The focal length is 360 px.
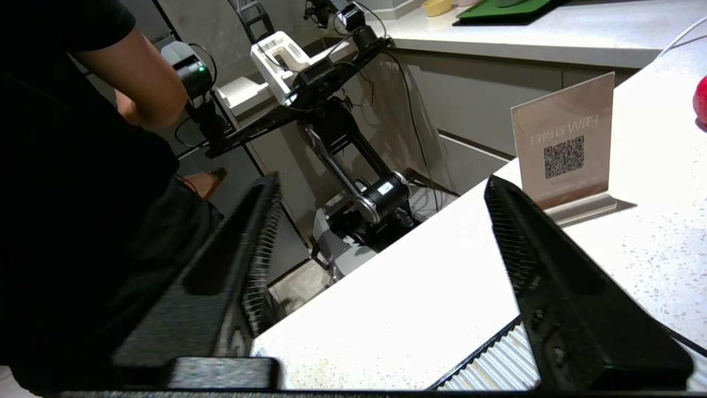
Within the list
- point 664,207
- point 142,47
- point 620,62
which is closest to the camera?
point 664,207

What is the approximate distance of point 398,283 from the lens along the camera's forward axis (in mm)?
443

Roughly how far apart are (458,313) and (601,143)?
0.242 m

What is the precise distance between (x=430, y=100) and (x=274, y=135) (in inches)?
26.16

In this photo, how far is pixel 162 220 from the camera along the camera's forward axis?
0.496 m

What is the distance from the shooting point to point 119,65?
0.469 meters

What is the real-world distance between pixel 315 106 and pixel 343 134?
0.152 metres

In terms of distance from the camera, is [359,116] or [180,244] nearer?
[180,244]

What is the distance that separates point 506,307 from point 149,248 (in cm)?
44.3

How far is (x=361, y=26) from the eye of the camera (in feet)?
4.268

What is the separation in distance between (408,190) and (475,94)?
37.4cm

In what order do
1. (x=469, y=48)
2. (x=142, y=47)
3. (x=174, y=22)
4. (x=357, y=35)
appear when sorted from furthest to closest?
(x=174, y=22) → (x=357, y=35) → (x=469, y=48) → (x=142, y=47)

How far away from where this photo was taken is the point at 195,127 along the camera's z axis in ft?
4.079

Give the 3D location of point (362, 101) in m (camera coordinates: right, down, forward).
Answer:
(0.038, -0.471, 1.663)

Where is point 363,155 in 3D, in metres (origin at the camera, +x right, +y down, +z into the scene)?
(0.036, -0.175, 1.306)

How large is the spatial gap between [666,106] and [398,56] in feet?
3.274

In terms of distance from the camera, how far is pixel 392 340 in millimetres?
390

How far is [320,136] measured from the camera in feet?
3.974

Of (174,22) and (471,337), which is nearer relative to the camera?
(471,337)

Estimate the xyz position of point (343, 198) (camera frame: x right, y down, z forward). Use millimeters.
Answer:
(-47, -24, 1615)

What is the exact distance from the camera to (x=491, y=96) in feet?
3.503

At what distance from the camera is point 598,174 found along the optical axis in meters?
0.411

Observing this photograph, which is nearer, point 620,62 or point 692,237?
point 692,237
